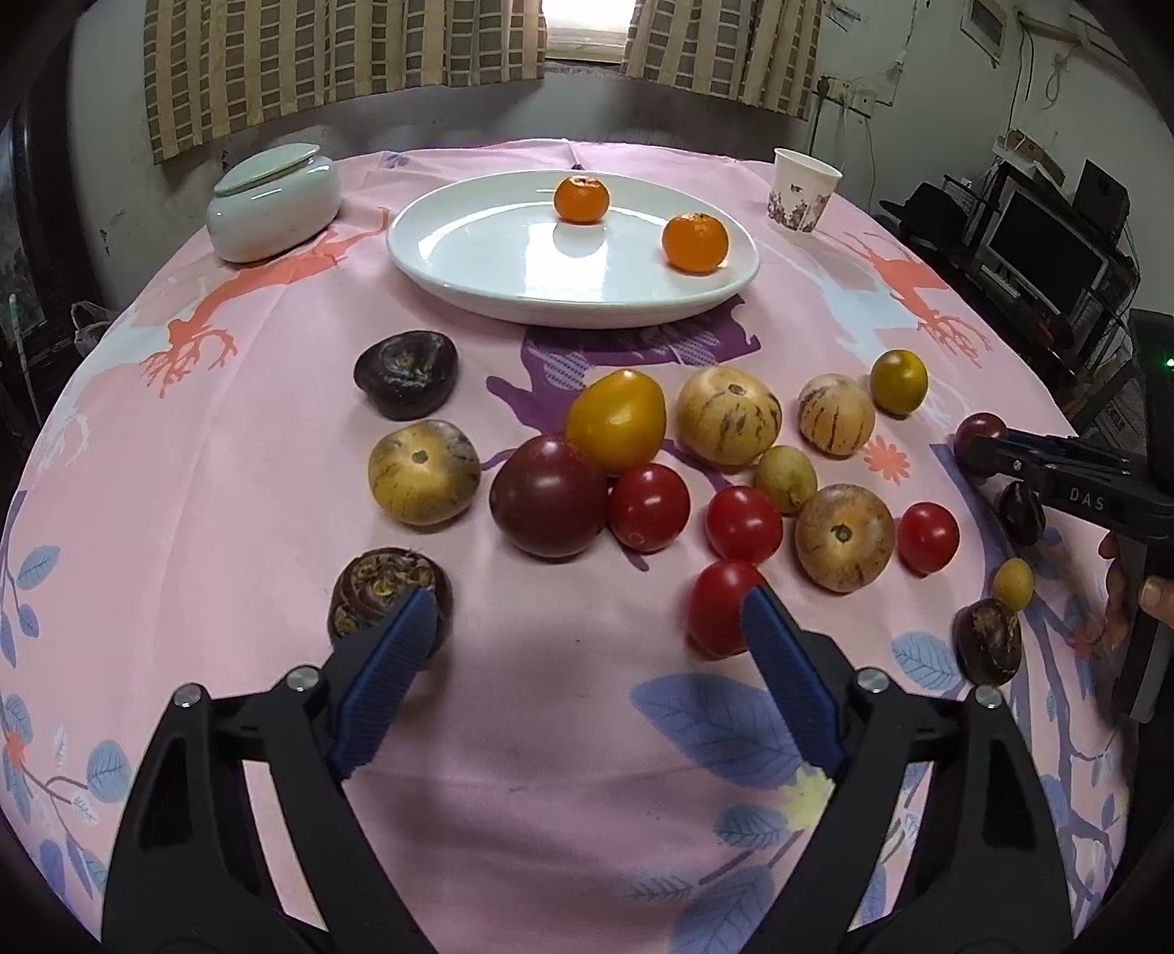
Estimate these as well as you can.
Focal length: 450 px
### If you packed items into a bag while scanning the picture left to right, would the dark red tomato at <927, 534> go in after the small red tomato at <650, 494>?
[1] yes
[2] no
1

### Which direction, right or left from the camera's perspective, does the dark red tomato at <927, 534> travel if someone pushes it directly toward the dark fruit at <405, 372>?
[1] left
[2] right
1

### If the left and right halves of the photo were swapped, would the dark fruit at <405, 372> end up in the right half?
[1] no
[2] yes
2

